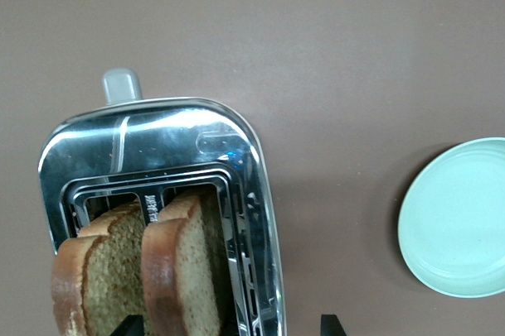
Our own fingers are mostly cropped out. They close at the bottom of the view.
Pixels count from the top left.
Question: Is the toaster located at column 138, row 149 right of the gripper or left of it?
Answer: left

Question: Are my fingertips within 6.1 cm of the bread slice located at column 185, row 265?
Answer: yep

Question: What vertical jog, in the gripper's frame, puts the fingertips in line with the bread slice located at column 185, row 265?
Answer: up: 0.9 in

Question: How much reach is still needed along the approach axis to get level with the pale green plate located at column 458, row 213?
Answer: about 9.1 in

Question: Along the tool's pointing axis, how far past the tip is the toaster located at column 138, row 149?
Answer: about 1.7 in

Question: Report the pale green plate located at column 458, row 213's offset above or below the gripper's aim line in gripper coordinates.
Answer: up: 1.1 in

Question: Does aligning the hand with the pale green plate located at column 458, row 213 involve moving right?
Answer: yep

